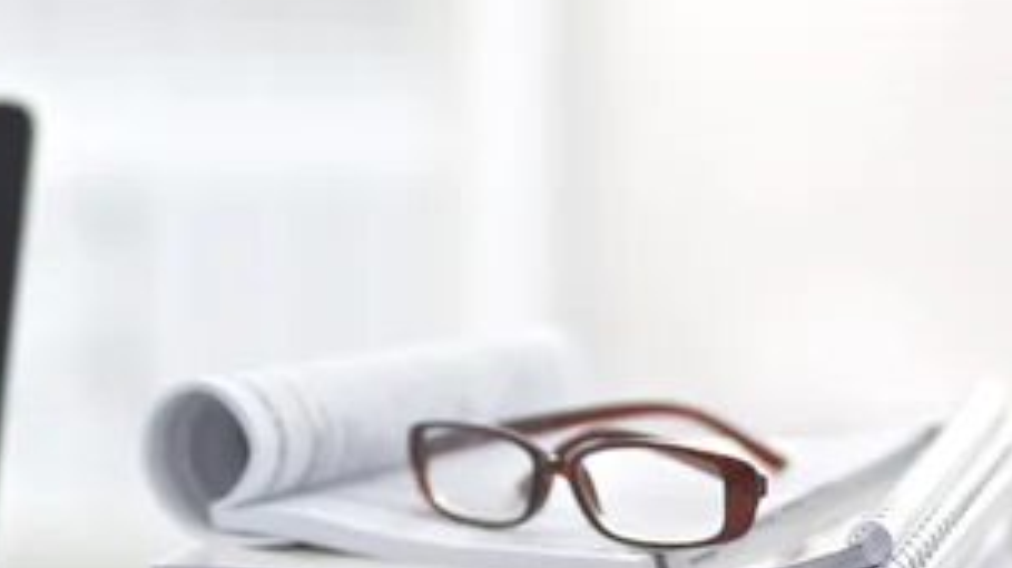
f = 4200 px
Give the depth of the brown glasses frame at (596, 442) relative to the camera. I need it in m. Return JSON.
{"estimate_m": 1.30}
